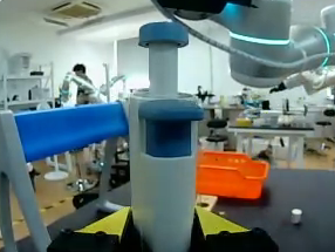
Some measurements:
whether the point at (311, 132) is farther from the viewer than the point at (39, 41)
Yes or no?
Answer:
No
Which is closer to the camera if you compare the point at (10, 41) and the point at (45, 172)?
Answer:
The point at (45, 172)
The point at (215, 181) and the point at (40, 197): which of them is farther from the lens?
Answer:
The point at (40, 197)
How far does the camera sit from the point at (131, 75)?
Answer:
Approximately 19.9 ft
